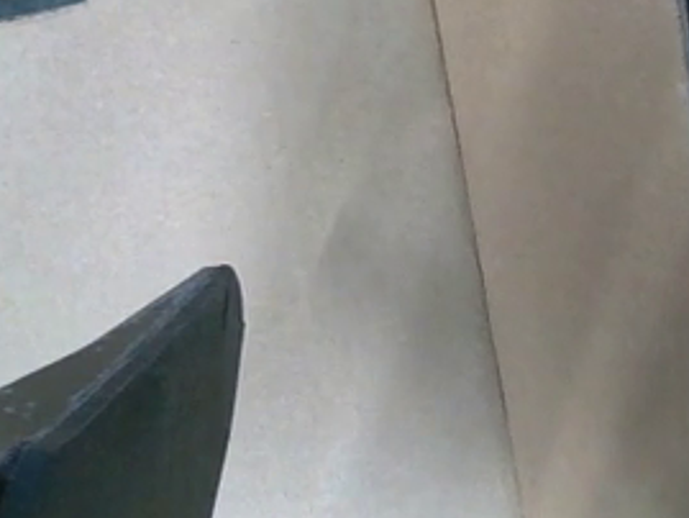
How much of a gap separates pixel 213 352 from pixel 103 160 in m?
0.064

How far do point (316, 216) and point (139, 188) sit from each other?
33 mm

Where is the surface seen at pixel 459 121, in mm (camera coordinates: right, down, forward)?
(19, -23, 165)

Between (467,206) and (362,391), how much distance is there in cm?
3.8

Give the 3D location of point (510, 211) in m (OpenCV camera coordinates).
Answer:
(0.027, -0.008, 0.160)

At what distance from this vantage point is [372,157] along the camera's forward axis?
170 millimetres

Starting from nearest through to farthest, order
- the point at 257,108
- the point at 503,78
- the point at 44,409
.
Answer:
the point at 44,409
the point at 503,78
the point at 257,108

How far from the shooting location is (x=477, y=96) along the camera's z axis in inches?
6.28

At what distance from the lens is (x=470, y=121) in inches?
6.39

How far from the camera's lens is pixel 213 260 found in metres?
0.182

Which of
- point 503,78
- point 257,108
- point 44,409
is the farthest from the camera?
point 257,108

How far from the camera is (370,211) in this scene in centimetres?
17.2

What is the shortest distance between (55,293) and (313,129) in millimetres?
58

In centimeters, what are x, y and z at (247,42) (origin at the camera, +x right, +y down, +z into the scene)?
(-1.6, -3.7, 17.2)

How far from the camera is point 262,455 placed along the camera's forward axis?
18.7 centimetres

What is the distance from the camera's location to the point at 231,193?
17.8 centimetres

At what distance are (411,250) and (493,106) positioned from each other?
29 mm

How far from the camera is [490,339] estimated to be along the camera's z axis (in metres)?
0.171

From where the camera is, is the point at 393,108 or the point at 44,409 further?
the point at 393,108

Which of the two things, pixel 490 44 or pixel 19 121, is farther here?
pixel 19 121

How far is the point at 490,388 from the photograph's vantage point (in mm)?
173
